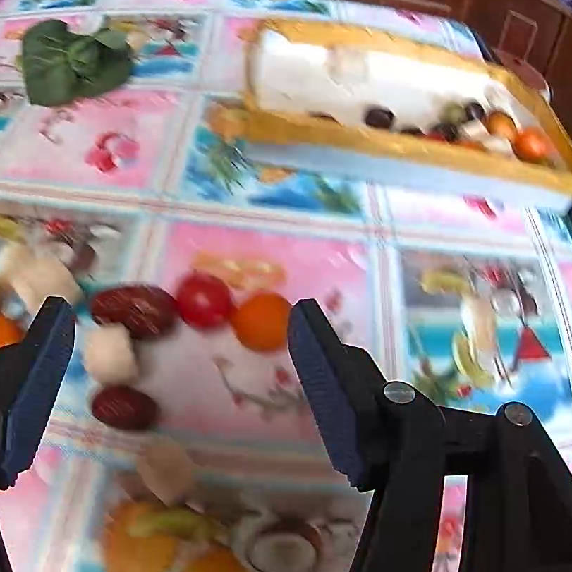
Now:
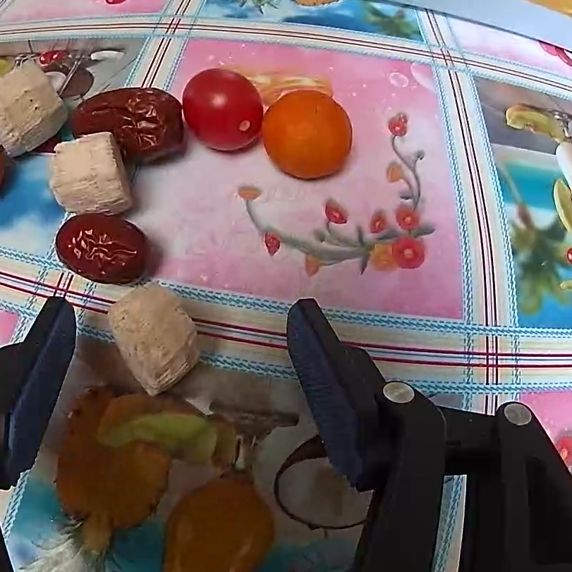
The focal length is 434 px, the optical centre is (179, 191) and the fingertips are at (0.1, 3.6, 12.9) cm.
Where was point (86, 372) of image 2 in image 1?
[117, 489]
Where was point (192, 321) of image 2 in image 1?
[188, 456]
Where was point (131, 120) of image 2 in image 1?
[139, 316]
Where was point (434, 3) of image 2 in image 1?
[375, 174]
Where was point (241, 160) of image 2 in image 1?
[215, 336]
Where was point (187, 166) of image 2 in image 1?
[177, 342]
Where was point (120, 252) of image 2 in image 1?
[135, 411]
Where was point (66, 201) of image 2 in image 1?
[97, 378]
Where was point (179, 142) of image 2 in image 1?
[170, 325]
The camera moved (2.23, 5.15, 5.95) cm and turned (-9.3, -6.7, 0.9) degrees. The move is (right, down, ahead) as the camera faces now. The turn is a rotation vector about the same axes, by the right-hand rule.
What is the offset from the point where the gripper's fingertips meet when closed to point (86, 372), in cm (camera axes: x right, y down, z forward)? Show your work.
Match in image 1: (117, 489)
Lens distortion: too large to triangulate
Depth ≈ 12.3 cm
Right of the camera ≈ -2.8 cm
Down from the camera ≈ 5.5 cm
Offset = (right, down, depth) − fingertips = (-2.8, 5.5, 12.3) − (0.1, 3.6, 12.9) = (-2.9, 1.9, -0.6) cm
Is that point where the fingertips would close? maybe
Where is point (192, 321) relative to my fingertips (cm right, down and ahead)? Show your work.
Match in image 1: (188, 456)
Lens distortion: too large to triangulate
Depth ≈ 10.7 cm
Right of the camera = (x − centre x) × depth ÷ focal length = (192 − 179) × 10.7 ÷ 434 = 0.3 cm
Down from the camera = (y − centre y) × depth ÷ focal length = (321 − 191) × 10.7 ÷ 434 = 3.2 cm
Offset = (right, down, depth) − fingertips = (0.3, 3.2, 10.7) − (0.1, 3.6, 12.9) = (0.2, -0.4, -2.2) cm
Is that point where the fingertips would close? yes
